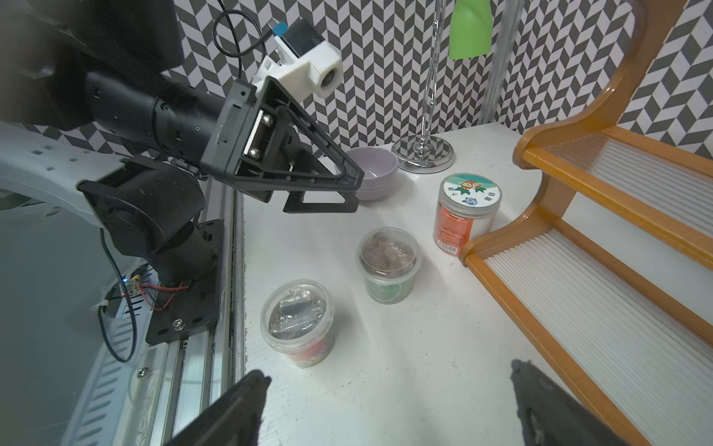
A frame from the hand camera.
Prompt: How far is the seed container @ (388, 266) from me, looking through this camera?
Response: ~28.4 centimetres

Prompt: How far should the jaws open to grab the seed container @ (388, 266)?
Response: ~7.3 centimetres

